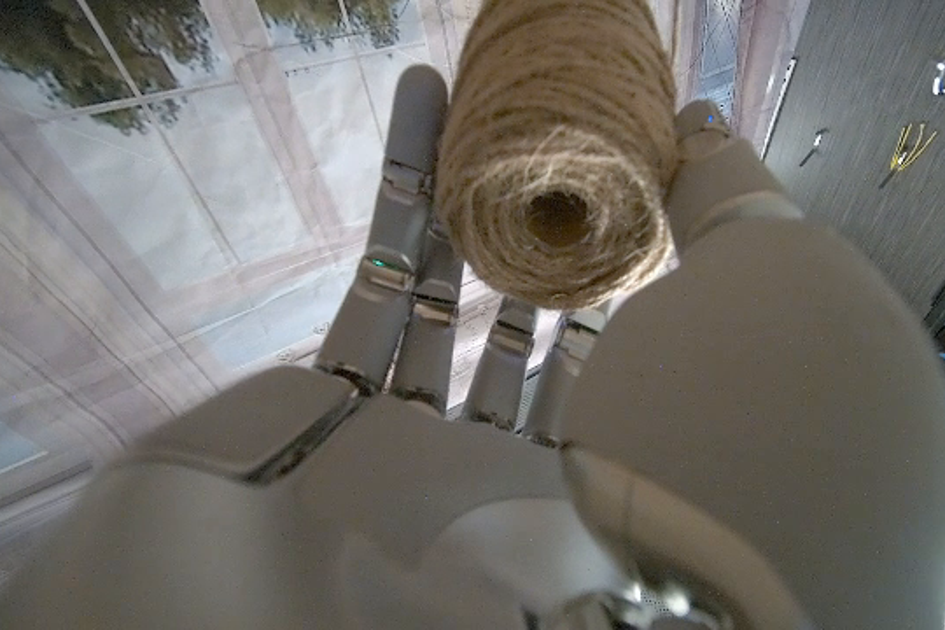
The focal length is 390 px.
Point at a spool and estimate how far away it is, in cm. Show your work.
Position in the image: (555, 149)
Opposite edges: (440, 154), (676, 154)
Size in pixels = 676 − 440 = 236 px
True size ≈ 5.5 cm
Depth = focal length × true size ÷ size in pixels = 390 × 5.5 ÷ 236 = 9.1 cm
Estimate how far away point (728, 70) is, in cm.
70.0
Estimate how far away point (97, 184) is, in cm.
35.5
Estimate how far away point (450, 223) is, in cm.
10.0
